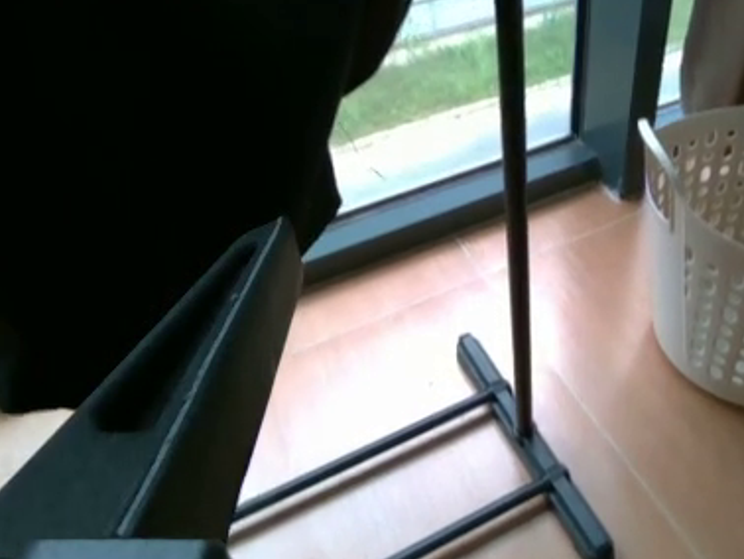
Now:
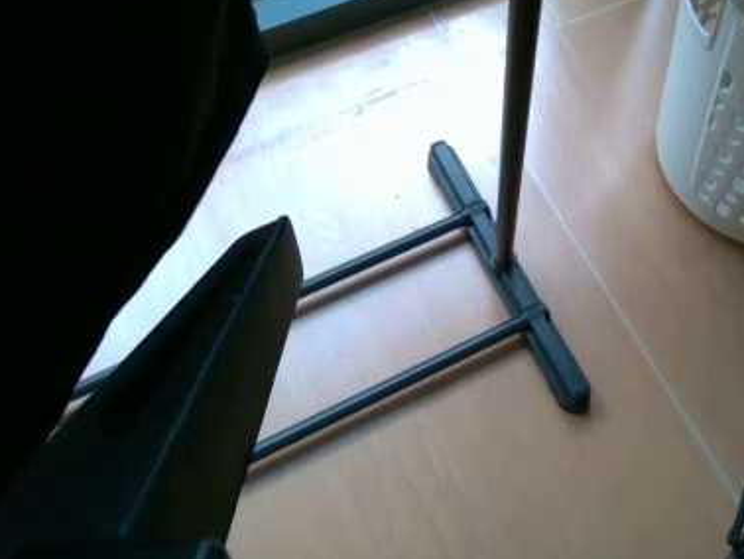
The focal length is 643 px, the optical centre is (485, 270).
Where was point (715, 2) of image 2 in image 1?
[667, 196]
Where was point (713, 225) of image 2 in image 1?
[712, 390]
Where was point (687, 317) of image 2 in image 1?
[700, 475]
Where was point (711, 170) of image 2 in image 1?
[697, 335]
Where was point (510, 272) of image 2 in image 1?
[531, 439]
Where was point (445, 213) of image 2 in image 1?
[472, 392]
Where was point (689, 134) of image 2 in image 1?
[673, 308]
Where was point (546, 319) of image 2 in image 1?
[566, 479]
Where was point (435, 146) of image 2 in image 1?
[463, 338]
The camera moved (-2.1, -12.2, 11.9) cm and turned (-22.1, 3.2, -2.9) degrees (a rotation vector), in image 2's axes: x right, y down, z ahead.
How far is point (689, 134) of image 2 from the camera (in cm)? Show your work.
In image 1: (673, 308)
Lens distortion: small
Without the rotation = (673, 308) rotated by (22.1, -3.2, 2.9) degrees = (647, 63)
Parallax in y = 63 - 134 = -71 px
Pixels from centre = 63 - 270 = -207 px
Depth = (focal length · move down - pixels from centre · move ahead) / parallax = (643 · (-12.2) - (-207) · 11.9) / (-71) = (-7844.6 - (-2463.3)) / (-71) = -5381.3 / (-71) = 75.8 cm
